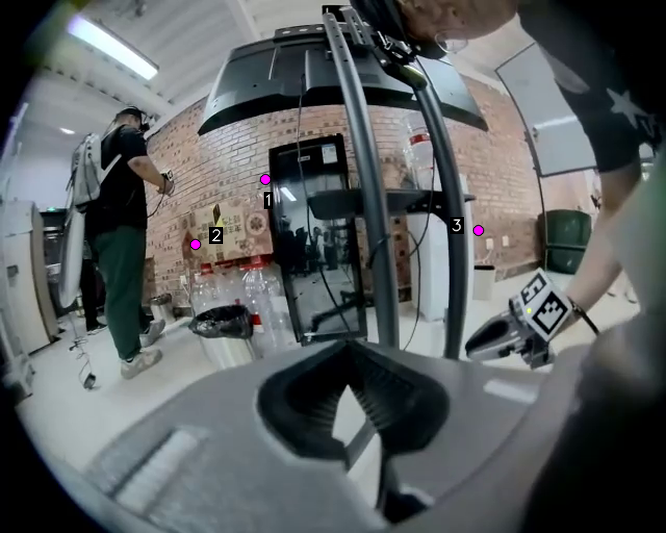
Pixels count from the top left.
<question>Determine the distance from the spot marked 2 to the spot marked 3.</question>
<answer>About 1.907 meters</answer>
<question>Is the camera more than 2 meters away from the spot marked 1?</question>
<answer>No</answer>
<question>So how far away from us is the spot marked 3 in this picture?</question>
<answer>About 1.012 meters</answer>
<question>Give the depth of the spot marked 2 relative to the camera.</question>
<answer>About 0.625 meters</answer>
